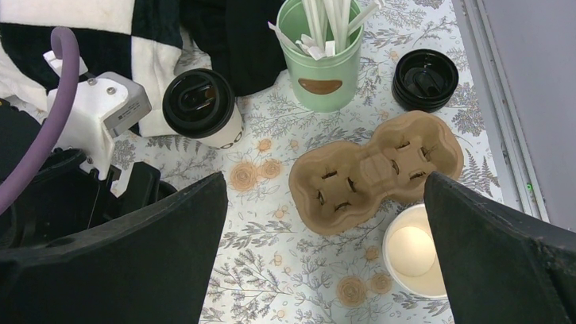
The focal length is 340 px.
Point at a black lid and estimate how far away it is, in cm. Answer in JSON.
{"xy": [198, 101], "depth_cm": 41.8}
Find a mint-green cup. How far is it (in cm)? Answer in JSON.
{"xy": [324, 78], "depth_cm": 43.4}
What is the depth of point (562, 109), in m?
0.467
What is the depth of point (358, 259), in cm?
47.0
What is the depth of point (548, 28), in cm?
46.9
